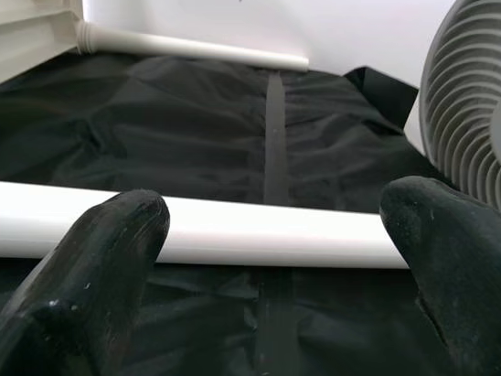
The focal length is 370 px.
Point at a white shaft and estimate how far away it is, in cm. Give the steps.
Position in the image: (94, 37)
Endpoints: (77, 36), (307, 65)
Size in the image = sqrt((307 - 77)^2 + (65 - 36)^2) = 232 px
Real size ≈ 37.5 cm
Distance = focal length * real size / size in the image = 370 * 37.5 / 232 = 59.8 cm
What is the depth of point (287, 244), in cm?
19.1
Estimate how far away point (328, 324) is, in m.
0.17
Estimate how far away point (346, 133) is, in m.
0.37
